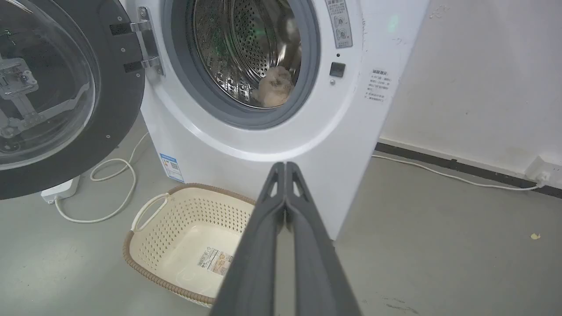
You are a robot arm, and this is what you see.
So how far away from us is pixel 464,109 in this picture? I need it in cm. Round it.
Its depth is about 76 cm.
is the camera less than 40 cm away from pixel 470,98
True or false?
False.
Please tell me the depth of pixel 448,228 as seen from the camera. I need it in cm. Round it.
It's 68 cm away.
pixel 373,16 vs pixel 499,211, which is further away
I think pixel 499,211.
